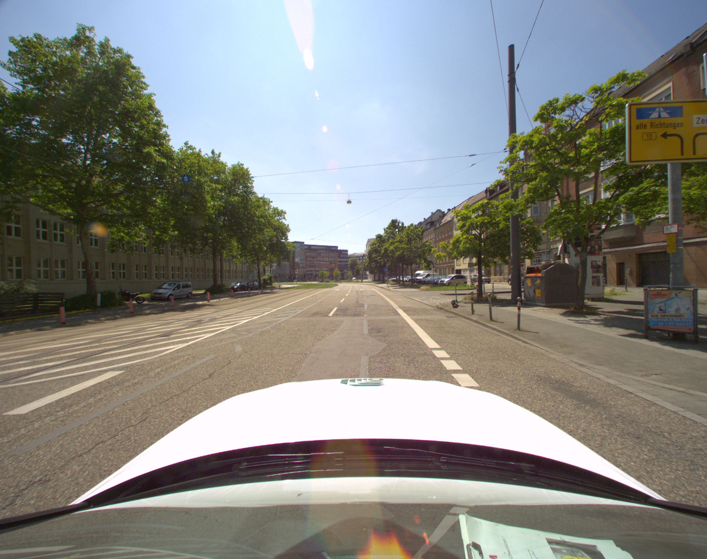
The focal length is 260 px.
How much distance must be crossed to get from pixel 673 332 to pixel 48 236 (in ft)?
133

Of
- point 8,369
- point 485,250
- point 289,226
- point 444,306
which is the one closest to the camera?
point 8,369

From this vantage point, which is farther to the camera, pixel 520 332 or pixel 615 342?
pixel 520 332

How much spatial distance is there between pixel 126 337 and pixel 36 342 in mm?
2120

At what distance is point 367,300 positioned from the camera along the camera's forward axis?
1709cm

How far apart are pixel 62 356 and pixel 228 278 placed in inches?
2251

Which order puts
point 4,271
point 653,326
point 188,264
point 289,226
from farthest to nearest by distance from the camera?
point 289,226, point 188,264, point 4,271, point 653,326

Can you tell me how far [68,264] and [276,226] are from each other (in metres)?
26.1

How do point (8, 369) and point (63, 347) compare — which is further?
point (63, 347)

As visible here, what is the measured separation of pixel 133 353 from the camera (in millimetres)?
5651

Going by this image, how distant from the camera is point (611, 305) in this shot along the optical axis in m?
10.3

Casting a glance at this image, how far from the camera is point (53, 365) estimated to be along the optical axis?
16.1ft

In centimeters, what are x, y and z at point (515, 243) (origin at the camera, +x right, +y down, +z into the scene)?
(732, -156, 1229)

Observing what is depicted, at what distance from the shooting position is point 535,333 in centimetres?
660

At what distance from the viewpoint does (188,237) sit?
3400 centimetres

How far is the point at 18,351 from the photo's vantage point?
6.12 metres

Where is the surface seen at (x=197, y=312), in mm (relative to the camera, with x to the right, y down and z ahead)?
(-7995, 1681, 13172)

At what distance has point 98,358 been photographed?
524cm

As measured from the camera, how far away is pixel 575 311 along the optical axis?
30.2ft

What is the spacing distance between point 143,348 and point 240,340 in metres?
2.05

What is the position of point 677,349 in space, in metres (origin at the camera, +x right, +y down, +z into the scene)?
(5.98, 1.32, 4.96)

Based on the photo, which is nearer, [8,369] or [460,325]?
[8,369]

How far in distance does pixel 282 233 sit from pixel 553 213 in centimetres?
4760
